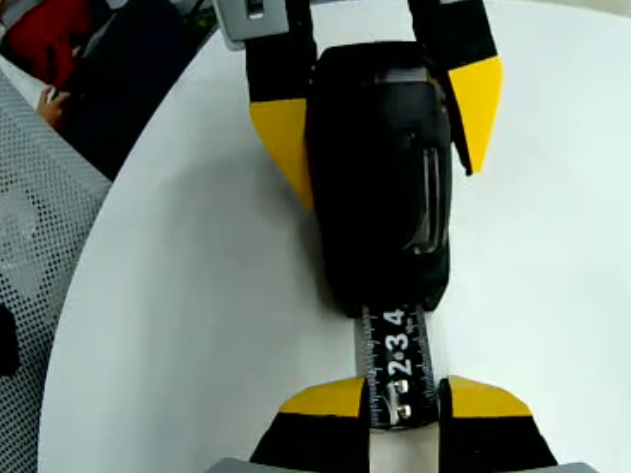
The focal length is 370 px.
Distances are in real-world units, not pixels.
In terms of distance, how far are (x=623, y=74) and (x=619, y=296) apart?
0.238 meters

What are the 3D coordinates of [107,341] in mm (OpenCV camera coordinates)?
(-119, 59, 175)

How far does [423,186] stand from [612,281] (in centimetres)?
11.3

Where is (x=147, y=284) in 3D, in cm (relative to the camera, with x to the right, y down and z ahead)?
(-9.7, 2.8, 19.1)

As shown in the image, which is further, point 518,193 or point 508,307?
point 518,193

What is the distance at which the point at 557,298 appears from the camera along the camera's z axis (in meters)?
0.133

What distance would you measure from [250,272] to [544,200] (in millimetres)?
156

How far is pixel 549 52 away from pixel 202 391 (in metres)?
0.364

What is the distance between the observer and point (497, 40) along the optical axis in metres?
0.271

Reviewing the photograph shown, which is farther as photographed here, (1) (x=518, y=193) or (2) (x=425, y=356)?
(1) (x=518, y=193)

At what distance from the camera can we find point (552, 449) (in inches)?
3.94

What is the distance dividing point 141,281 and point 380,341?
139mm

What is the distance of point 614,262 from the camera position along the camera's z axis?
132 mm

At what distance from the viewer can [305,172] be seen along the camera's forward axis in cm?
13.7

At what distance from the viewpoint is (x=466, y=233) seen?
16.4 centimetres

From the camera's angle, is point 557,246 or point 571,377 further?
point 557,246

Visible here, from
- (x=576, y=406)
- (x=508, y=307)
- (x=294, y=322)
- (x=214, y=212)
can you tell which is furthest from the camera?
(x=214, y=212)

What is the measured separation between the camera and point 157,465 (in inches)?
5.20

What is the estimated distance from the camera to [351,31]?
337mm

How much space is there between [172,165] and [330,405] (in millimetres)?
212

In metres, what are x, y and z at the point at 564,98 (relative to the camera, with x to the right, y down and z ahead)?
(0.177, -0.100, 0.205)

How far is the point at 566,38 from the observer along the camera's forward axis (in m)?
0.261

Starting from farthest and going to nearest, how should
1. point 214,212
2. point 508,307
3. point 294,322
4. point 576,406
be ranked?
1. point 214,212
2. point 294,322
3. point 508,307
4. point 576,406
